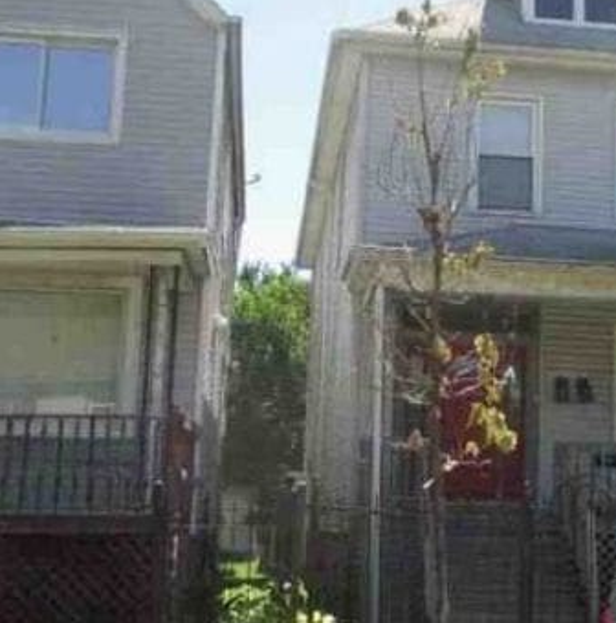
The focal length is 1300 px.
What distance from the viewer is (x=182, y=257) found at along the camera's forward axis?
41.7ft

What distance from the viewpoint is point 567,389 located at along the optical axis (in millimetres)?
16384

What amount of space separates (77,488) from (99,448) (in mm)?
584

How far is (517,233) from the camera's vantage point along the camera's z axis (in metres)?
15.6

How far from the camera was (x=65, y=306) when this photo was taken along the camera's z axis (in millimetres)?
13852

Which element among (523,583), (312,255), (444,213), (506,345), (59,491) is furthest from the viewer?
(312,255)

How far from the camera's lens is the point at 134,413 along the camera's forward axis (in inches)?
518

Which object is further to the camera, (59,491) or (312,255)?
(312,255)

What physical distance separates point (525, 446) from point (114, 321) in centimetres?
562

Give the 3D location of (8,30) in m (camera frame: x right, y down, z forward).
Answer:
(-3.33, -3.12, 14.37)

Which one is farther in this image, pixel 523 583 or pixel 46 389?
pixel 46 389

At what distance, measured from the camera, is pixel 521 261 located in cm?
1398

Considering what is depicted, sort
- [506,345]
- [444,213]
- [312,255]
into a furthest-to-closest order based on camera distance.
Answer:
1. [312,255]
2. [506,345]
3. [444,213]

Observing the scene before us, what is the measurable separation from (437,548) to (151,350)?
631cm

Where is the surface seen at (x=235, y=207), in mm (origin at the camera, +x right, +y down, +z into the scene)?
(-1254, -1796, 22536)

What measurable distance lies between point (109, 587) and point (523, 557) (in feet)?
12.9

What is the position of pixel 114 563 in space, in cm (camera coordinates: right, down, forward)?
(-173, 226, 1182)

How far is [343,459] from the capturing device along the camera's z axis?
60.9ft

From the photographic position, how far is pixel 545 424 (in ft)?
53.7

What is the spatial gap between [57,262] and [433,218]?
659 cm

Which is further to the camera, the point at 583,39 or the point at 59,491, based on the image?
the point at 583,39

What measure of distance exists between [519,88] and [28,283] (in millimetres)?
6849

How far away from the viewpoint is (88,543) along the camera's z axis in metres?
11.8
